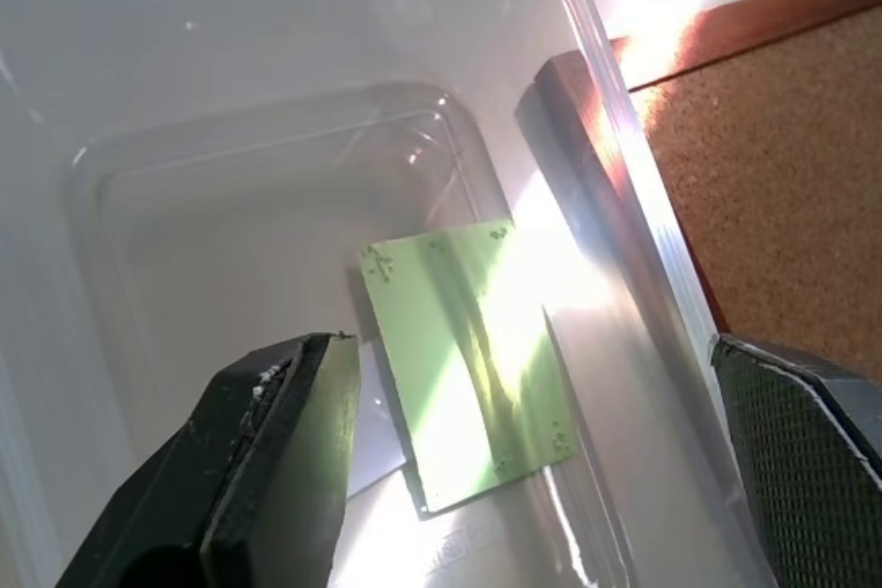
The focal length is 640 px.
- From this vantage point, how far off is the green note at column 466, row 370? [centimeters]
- 18.6 centimeters
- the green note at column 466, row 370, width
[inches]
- 2.0 inches
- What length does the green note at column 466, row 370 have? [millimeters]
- 76 millimeters
